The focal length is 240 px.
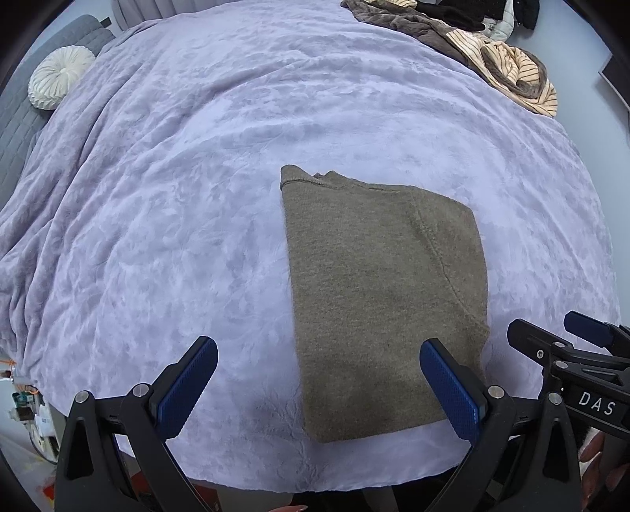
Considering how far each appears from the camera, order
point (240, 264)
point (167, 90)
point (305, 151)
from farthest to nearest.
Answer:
point (167, 90), point (305, 151), point (240, 264)

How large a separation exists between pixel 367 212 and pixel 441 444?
300mm

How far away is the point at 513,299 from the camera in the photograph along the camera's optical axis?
258 millimetres

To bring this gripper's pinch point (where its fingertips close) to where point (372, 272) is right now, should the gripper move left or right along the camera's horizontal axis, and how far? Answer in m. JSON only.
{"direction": "right", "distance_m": 0.055}

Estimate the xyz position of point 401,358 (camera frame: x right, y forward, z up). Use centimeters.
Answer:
(8.3, 21.7, -8.9)

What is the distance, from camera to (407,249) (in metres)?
0.248

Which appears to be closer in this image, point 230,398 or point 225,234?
point 230,398

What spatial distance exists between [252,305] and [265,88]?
0.388 m

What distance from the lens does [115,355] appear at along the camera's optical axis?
0.820ft

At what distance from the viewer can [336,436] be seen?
197mm

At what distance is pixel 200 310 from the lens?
0.889 feet

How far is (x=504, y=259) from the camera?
277 millimetres

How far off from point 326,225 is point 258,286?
106mm

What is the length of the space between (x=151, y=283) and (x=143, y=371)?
4.88 inches

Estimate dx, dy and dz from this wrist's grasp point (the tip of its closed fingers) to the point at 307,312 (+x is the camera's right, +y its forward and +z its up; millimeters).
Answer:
(-8, 103, -8)

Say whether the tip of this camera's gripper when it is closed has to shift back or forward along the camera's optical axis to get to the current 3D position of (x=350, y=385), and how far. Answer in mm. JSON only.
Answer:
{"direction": "forward", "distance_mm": 83}

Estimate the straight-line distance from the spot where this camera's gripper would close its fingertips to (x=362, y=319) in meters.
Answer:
0.105

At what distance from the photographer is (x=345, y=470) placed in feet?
0.689

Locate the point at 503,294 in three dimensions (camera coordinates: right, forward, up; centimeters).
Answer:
(25.7, 26.1, -3.6)

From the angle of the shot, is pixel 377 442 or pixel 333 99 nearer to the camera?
pixel 377 442

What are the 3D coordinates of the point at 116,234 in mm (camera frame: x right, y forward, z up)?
(-337, 304, 58)

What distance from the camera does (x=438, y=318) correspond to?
0.226 metres

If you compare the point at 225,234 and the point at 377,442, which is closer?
the point at 377,442

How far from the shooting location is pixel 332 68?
37.1 centimetres

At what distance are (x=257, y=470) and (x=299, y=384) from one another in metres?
0.132

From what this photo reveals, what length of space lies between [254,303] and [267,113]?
31.1cm

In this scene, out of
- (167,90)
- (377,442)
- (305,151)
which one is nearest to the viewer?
(377,442)
